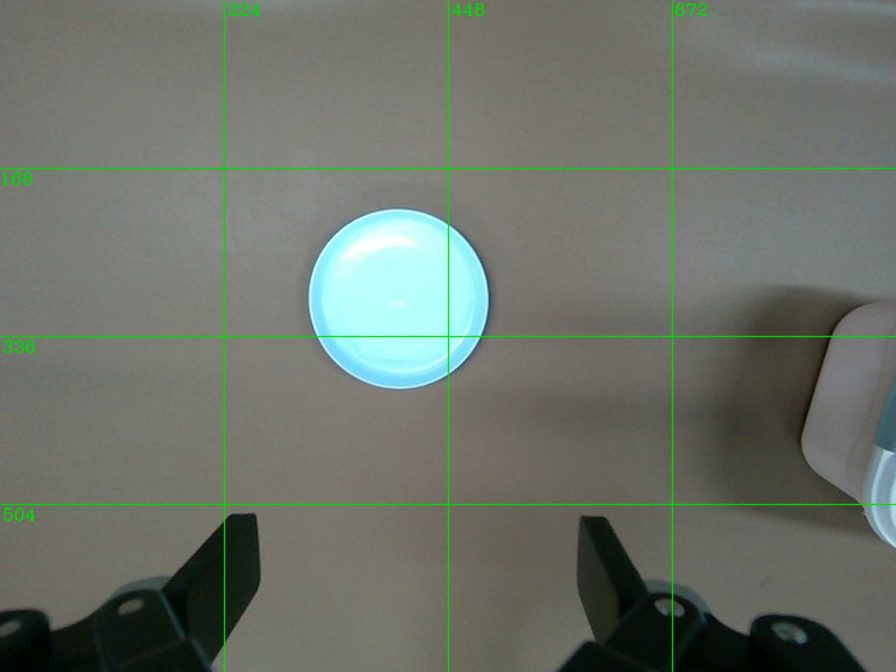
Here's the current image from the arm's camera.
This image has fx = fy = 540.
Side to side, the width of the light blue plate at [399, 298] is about 187 millimeters.
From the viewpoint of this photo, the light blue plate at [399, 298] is 573 millimeters away.
